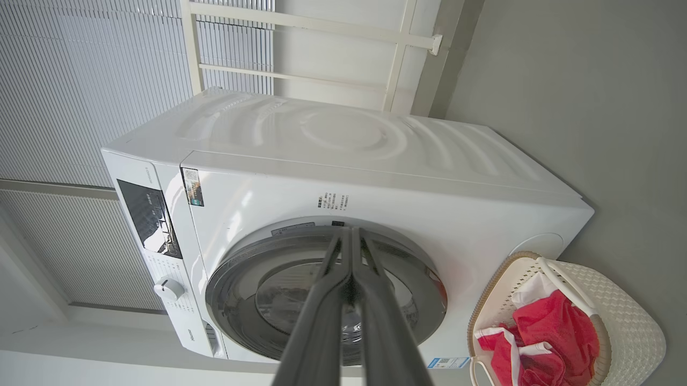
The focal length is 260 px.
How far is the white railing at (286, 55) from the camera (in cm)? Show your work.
Actual size ≈ 90.4 cm
Edge pixels: (187, 55), (403, 55)
Size in pixels = 403 - 187 = 216 px
Distance = focal length × actual size / size in pixels = 260 × 90.4 / 216 = 108.8 cm
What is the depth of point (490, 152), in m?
0.615
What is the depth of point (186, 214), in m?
0.458
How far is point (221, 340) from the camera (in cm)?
66.1
